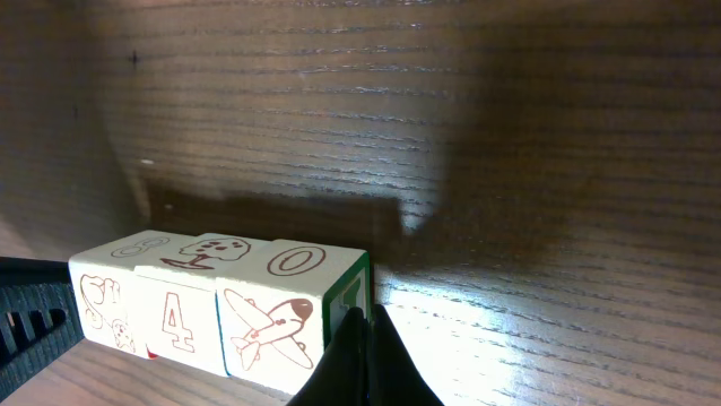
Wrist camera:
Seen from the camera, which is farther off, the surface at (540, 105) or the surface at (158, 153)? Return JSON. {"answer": "surface at (158, 153)"}
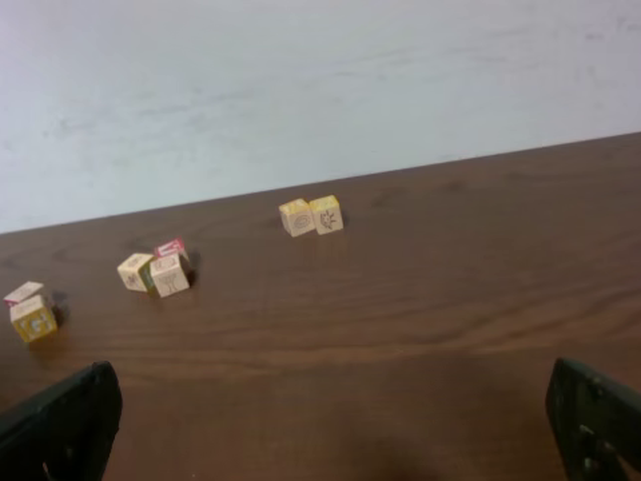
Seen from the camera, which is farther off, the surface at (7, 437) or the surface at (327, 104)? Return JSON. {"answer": "surface at (327, 104)"}
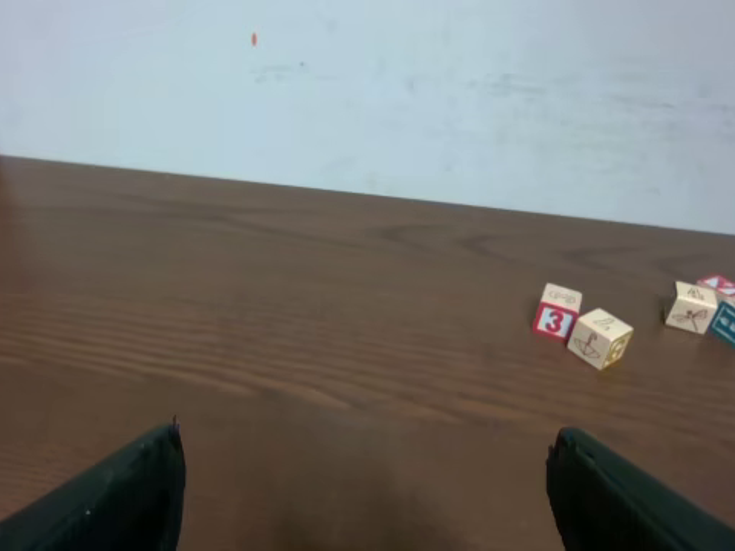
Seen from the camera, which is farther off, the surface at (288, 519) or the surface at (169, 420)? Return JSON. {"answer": "surface at (169, 420)"}
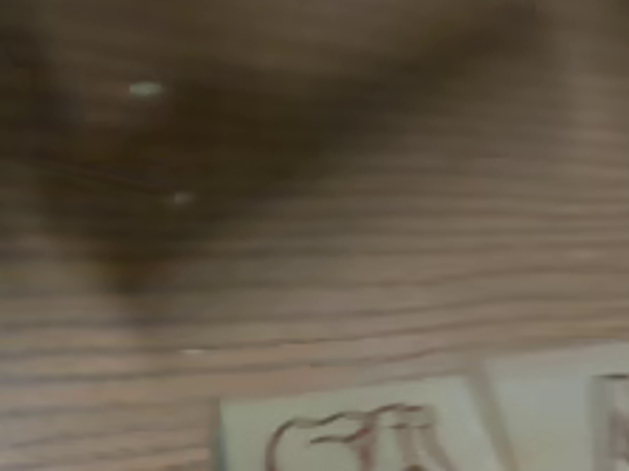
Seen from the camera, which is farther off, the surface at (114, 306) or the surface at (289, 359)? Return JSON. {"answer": "surface at (289, 359)"}
